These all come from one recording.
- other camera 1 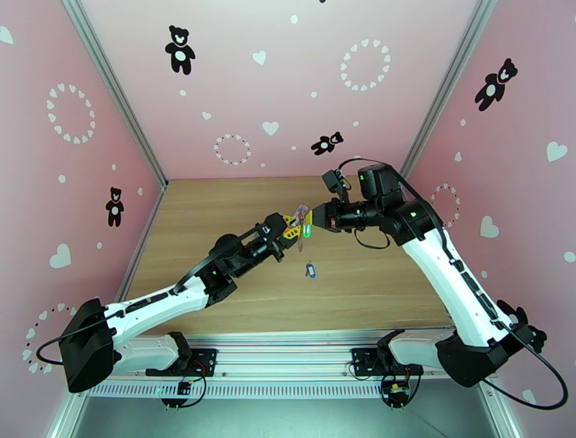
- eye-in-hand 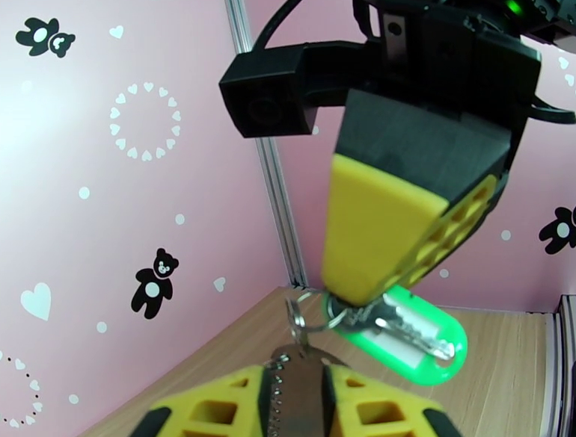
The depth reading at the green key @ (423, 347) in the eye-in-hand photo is 7.9cm.
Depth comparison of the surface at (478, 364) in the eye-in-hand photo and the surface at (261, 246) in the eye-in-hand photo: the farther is the surface at (261, 246) in the eye-in-hand photo.
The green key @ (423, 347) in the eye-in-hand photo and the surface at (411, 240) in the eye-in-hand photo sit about 3.3cm from each other.
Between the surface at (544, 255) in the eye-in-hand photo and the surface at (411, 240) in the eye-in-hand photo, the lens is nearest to the surface at (411, 240) in the eye-in-hand photo.
